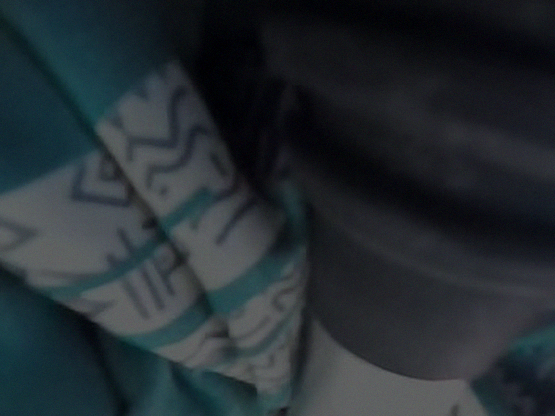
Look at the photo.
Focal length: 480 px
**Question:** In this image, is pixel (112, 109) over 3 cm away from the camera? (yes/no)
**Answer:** yes

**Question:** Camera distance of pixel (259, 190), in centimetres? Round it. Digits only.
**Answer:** 7

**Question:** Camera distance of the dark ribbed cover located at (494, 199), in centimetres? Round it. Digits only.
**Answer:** 5

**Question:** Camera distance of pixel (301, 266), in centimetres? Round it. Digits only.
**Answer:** 7

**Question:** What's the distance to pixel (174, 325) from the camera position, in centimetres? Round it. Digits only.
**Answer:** 7

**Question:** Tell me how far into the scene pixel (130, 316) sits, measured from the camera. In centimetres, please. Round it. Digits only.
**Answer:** 7

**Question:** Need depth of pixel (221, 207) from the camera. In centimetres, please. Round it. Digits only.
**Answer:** 7

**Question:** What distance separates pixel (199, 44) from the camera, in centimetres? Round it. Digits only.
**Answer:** 6

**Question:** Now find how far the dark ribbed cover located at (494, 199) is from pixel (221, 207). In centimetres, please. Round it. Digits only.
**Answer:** 4

